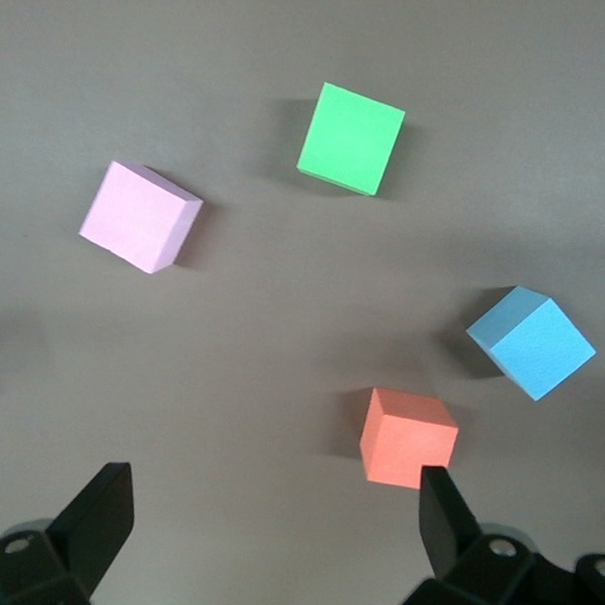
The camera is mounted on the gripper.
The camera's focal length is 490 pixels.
Question: Measuring each object's horizontal distance from the right edge of the image, which is closer, the purple block seen at (141, 214) or the orange block seen at (410, 429)?
A: the orange block B: the purple block
Answer: A

Question: If I exchange the positions of the orange block seen at (410, 429) and the blue block seen at (531, 339), which way does the blue block seen at (531, 339) travel in this photo, right or left?
A: left B: right
Answer: A

Question: To get the blue block seen at (531, 339) sliding toward the green block seen at (354, 129), which side of it do I hit, right or left, camera view?
A: right B: left
Answer: A

Question: Is the gripper's horizontal pixel coordinate larger or smaller than the purple block seen at (141, 214)'s, when x is measured from the right edge of the camera image?
A: smaller B: larger
Answer: A

